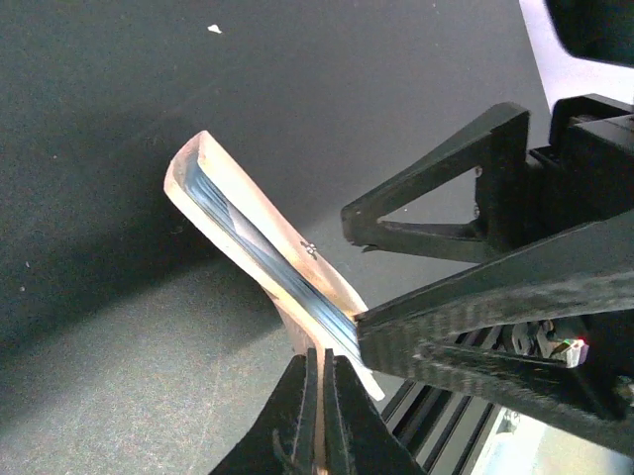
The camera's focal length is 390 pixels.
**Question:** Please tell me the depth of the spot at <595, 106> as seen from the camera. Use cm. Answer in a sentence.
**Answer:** The distance between the camera and the spot at <595, 106> comes out to 13.7 cm.

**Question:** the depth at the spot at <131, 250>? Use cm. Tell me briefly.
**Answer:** The depth of the spot at <131, 250> is 14.5 cm.

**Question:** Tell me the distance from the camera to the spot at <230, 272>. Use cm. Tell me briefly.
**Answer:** The depth of the spot at <230, 272> is 17.2 cm.

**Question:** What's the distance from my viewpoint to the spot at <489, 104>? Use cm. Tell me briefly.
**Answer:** The spot at <489, 104> is at a depth of 39.2 cm.

